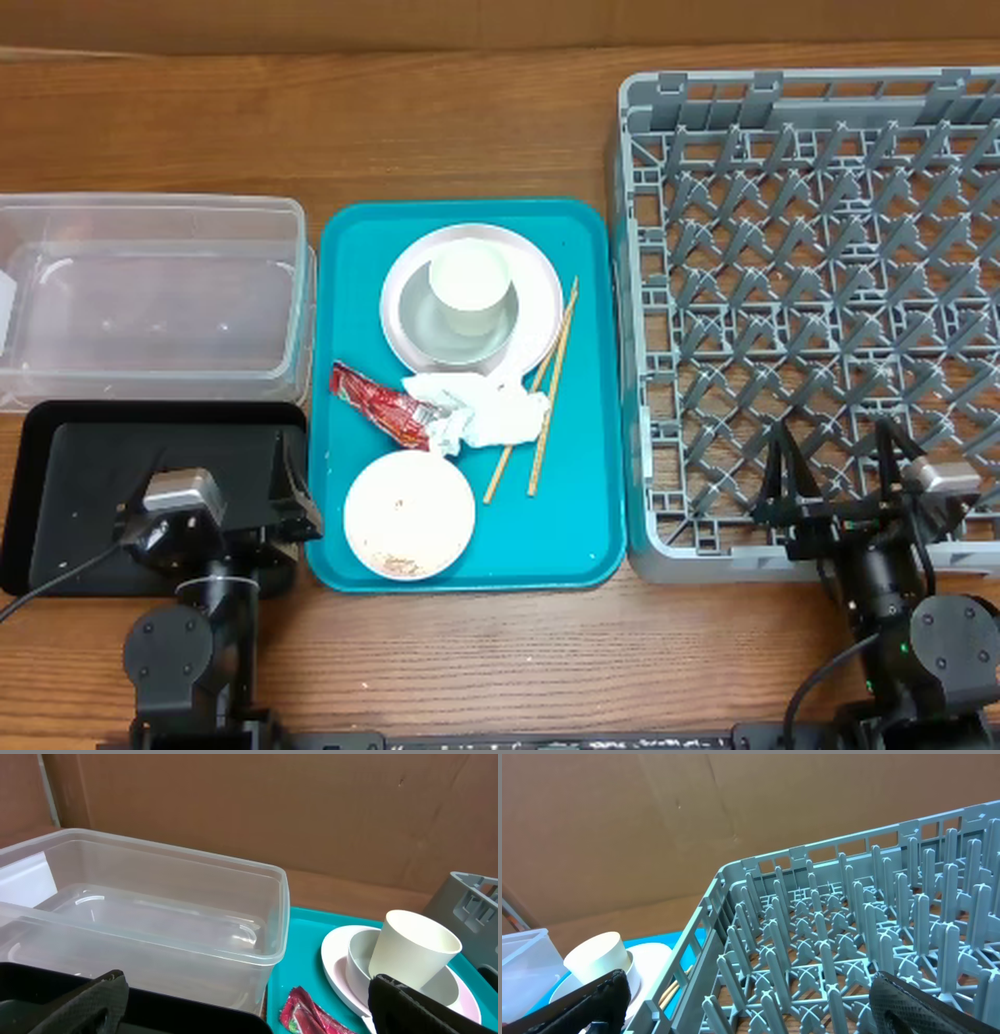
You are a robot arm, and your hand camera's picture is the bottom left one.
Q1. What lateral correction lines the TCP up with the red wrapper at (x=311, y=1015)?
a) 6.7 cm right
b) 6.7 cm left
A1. a

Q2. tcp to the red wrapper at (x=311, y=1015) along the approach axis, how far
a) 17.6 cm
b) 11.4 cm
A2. b

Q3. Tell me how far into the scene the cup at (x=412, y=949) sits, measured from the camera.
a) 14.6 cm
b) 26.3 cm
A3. b

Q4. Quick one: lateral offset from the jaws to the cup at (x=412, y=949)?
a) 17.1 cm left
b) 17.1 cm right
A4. b

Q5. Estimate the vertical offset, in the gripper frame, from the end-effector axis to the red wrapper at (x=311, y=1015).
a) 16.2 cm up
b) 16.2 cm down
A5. b

